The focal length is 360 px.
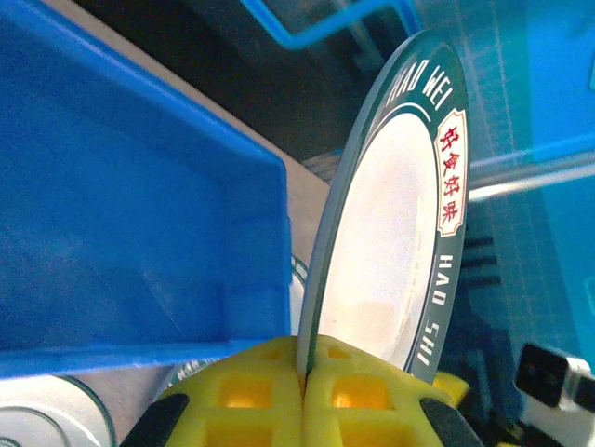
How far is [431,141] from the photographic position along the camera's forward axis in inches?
6.69

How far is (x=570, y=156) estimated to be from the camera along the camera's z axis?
2.380 feet

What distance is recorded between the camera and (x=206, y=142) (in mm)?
409

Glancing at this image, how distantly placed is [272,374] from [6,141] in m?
0.333

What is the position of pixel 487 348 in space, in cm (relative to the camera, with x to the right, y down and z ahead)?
(39.0, 25.7, 73.6)

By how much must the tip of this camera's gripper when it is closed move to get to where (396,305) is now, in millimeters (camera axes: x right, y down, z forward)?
(50, 9, 95)

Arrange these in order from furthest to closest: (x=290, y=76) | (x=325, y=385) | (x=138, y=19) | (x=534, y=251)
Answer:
(x=534, y=251) → (x=290, y=76) → (x=138, y=19) → (x=325, y=385)

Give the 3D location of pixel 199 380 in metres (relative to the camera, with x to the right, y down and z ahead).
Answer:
(-0.018, 0.029, 0.068)

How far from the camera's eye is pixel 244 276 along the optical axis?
460mm

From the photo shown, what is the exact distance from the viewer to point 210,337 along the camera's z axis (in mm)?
436

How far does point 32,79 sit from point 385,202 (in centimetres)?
31.3

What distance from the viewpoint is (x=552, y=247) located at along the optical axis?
2.371ft

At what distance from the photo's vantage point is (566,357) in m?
0.273

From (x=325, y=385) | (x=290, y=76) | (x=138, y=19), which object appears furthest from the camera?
(x=290, y=76)

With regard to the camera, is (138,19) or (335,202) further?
(138,19)

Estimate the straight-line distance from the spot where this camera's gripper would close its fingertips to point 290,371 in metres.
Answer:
0.023

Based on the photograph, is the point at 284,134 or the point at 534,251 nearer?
the point at 284,134

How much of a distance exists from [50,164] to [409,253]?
0.311m

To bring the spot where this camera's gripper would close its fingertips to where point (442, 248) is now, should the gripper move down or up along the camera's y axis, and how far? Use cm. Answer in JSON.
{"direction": "up", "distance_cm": 2.0}

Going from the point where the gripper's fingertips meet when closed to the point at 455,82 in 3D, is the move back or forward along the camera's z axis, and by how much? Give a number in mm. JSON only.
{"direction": "forward", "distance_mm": 65}

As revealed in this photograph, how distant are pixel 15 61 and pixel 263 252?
0.976 feet

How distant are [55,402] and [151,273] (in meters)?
0.139

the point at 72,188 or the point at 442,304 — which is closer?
the point at 442,304

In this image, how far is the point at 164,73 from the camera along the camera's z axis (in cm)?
46.3

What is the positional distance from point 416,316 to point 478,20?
394 millimetres

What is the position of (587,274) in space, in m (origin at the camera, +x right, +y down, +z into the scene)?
(0.553, 0.098, 0.684)

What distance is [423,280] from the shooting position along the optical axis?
0.201 metres
